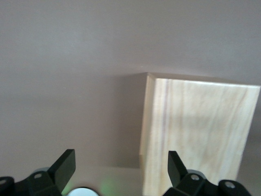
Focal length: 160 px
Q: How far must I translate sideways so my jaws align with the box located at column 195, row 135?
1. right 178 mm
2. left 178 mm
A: 1.
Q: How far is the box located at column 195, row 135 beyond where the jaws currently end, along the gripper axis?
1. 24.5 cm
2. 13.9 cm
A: 1.
